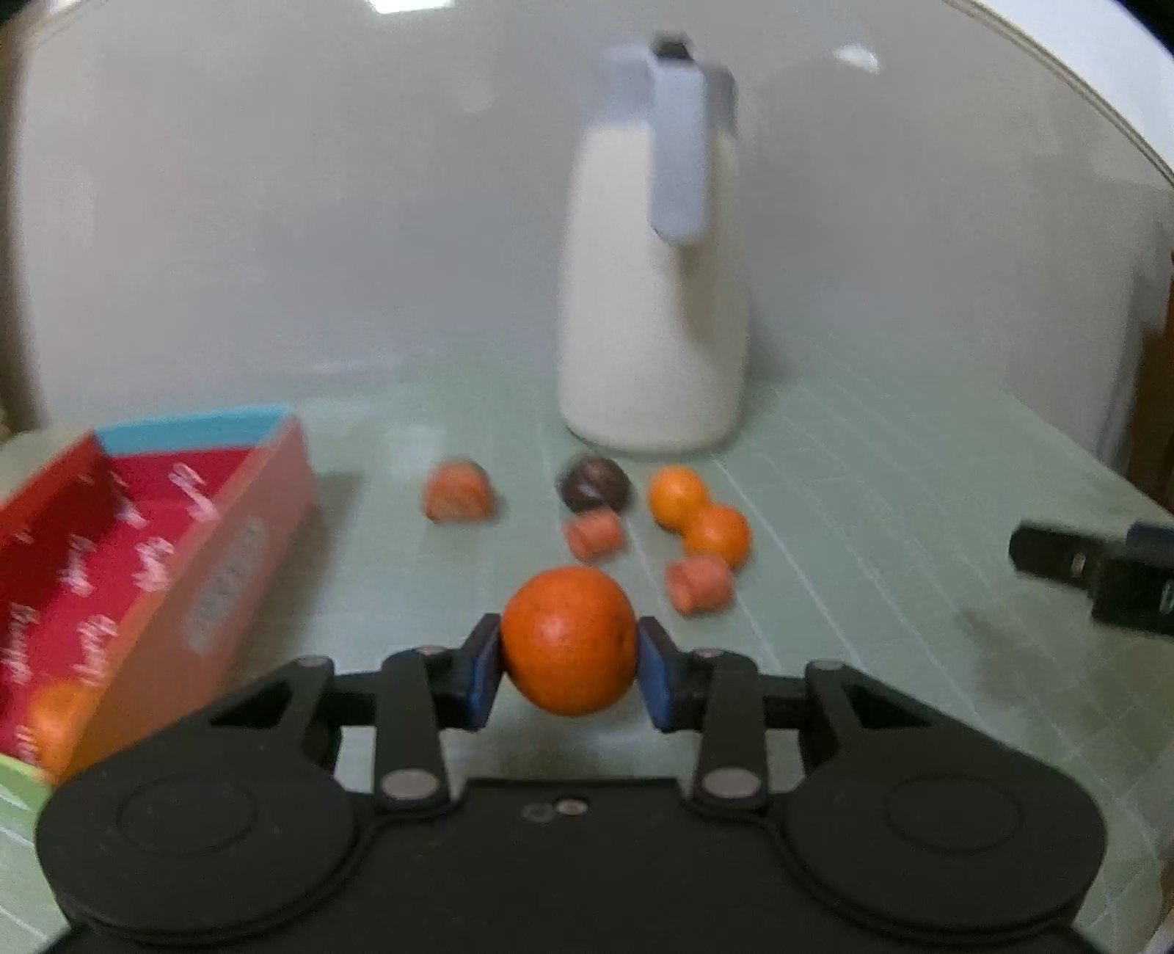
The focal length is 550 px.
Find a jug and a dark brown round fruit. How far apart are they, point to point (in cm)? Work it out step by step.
Jug: pixel (654, 319), depth ≈ 30.0 cm
Dark brown round fruit: pixel (593, 481), depth ≈ 28.0 cm
Gap in the image plane ≈ 10.1 cm
Depth gap = 30.0 - 28.0 = 2.0 cm
Distance = √(gap in the image plane² + depth gap²) = √(10.1² + 2.0²) = 10.3 cm
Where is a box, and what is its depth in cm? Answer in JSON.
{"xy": [140, 551], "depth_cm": 23.4}
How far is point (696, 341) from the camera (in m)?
0.308
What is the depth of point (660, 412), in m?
0.329
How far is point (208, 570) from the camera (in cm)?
16.5
